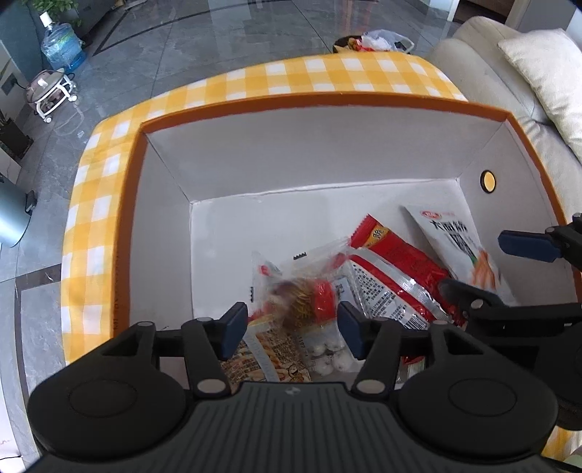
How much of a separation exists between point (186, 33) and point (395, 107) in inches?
63.53

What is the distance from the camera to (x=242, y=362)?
159mm

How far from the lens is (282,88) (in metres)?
0.308

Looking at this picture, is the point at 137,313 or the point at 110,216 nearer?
the point at 137,313

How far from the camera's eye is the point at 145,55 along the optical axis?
1.057 m

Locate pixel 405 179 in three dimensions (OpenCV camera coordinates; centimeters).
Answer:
(11.7, -6.6, 25.7)

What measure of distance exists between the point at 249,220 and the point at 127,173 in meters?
0.127

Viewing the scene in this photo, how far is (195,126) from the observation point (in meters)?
0.159

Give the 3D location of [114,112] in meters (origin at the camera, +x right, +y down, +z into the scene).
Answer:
(-0.774, -0.568, 0.891)

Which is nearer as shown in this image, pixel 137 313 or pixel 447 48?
pixel 137 313

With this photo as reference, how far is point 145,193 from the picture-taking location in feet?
0.508

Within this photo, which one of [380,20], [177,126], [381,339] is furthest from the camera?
[380,20]

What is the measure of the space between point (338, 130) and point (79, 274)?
294 mm

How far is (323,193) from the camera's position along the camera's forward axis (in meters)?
0.254

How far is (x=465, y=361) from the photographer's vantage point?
6.1 centimetres

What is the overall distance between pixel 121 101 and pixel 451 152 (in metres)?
1.276

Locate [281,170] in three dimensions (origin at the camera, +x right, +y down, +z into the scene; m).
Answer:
(-0.009, -0.061, 0.225)

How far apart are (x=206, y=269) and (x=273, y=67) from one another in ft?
0.961

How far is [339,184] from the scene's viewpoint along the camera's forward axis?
0.255 metres

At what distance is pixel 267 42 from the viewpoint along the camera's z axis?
1.026 metres

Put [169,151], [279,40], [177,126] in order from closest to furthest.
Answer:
1. [177,126]
2. [169,151]
3. [279,40]

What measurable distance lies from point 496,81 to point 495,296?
1.909 feet

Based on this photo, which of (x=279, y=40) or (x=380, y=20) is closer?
(x=279, y=40)
